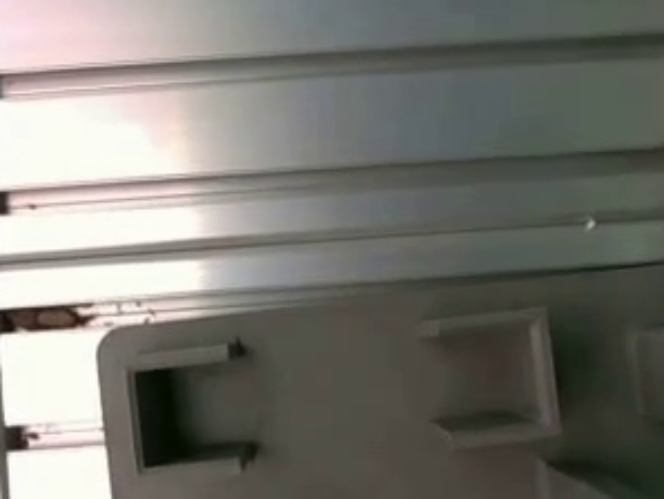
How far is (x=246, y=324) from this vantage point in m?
0.294

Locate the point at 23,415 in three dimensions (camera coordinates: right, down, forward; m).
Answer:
(-0.104, 0.056, 0.294)

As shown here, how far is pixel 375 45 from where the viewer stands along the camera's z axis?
308 mm

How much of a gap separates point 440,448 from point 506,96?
12.2 centimetres

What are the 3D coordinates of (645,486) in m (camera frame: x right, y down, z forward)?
(0.106, 0.080, 0.293)

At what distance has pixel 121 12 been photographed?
1.007ft

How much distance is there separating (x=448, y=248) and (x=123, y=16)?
5.36 inches

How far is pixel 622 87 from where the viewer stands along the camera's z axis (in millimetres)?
309

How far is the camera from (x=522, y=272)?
303mm

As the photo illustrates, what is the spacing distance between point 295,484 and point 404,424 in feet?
0.136

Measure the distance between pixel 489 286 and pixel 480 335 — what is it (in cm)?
1.8

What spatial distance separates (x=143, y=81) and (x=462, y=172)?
11.3 cm

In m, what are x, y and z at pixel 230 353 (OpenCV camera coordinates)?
(-0.030, 0.030, 0.257)

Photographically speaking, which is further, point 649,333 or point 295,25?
point 295,25

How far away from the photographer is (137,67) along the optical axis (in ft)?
1.005

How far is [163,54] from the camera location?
0.306 m

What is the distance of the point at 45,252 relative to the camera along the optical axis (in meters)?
0.300

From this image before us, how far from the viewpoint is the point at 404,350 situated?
29.3cm

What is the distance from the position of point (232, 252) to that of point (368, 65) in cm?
8.0

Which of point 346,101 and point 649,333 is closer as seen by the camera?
point 649,333
